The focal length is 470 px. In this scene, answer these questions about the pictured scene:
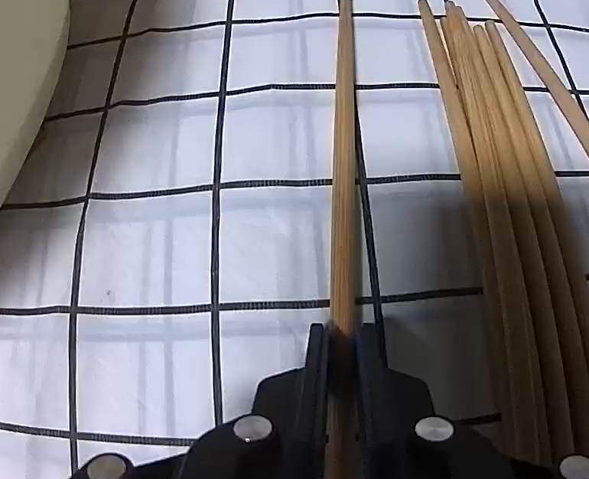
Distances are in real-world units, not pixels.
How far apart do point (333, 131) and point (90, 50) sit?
11.4 cm

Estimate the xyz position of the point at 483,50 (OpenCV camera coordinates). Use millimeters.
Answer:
(74, -75, 165)

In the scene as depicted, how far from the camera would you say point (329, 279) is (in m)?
0.137

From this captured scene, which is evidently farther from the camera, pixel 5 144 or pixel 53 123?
pixel 53 123

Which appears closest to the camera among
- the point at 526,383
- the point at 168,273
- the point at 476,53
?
the point at 526,383

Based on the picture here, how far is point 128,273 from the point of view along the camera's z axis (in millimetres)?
140

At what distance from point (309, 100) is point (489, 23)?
88mm

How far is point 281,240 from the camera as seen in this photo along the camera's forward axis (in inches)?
5.59

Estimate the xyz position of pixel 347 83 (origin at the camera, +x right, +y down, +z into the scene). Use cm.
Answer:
(1.9, -5.6, 16.2)

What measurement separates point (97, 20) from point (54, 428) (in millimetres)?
170

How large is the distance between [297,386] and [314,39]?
0.132 meters

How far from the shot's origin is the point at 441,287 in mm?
134

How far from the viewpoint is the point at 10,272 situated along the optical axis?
143 millimetres

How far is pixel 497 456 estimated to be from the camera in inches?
2.63

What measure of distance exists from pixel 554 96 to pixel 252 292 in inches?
5.36

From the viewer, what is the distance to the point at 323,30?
0.568 ft

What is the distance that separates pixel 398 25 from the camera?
0.567 ft

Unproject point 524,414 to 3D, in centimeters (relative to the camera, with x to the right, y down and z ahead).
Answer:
(6.3, 5.0, 11.4)

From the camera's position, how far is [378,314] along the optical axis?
0.434ft

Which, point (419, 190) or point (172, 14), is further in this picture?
point (172, 14)

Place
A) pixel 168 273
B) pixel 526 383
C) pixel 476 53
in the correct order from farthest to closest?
pixel 476 53 → pixel 168 273 → pixel 526 383

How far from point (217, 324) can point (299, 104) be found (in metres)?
0.080

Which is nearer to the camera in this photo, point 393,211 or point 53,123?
point 393,211
